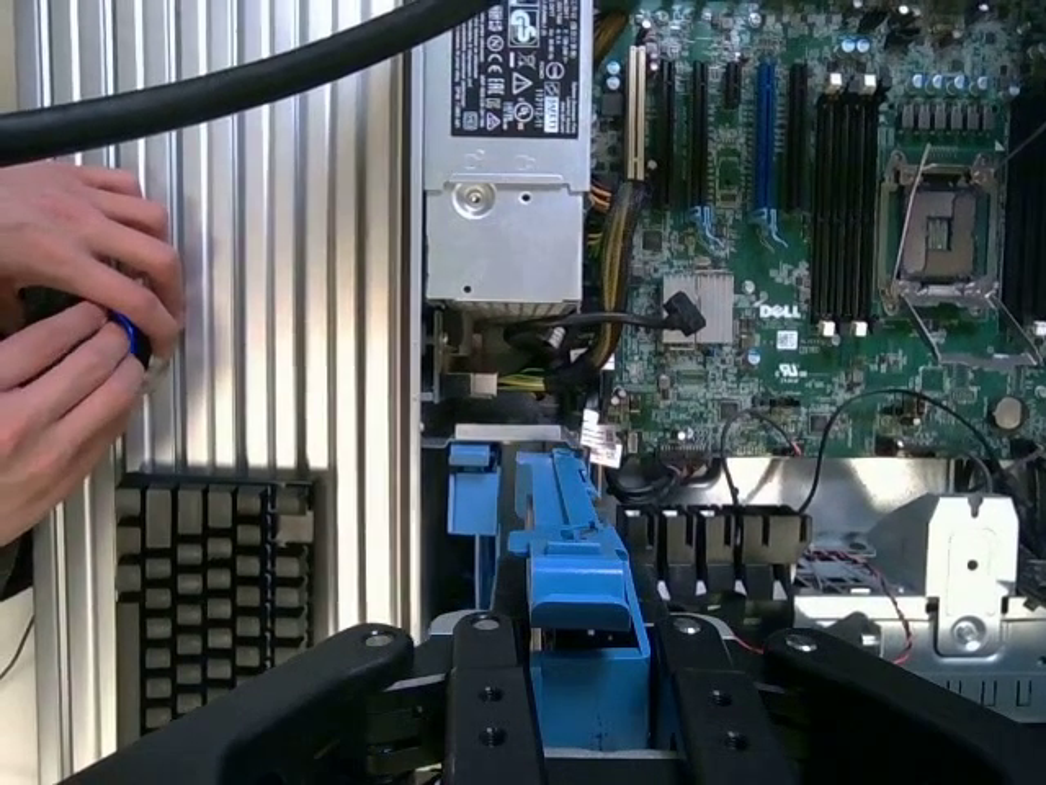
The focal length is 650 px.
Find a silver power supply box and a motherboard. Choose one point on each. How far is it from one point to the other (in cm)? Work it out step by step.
Silver power supply box: at (507, 82), depth ≈ 25.1 cm
Motherboard: at (840, 159), depth ≈ 40.1 cm
Gap in the image plane ≈ 20.8 cm
Depth gap = 40.1 − 25.1 = 15.0 cm
Distance = √(gap in the image plane² + depth gap²) = √(20.8² + 15.0²) = 25.6 cm
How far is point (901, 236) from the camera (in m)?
0.405
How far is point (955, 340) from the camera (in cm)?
41.4
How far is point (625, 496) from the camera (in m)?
0.409
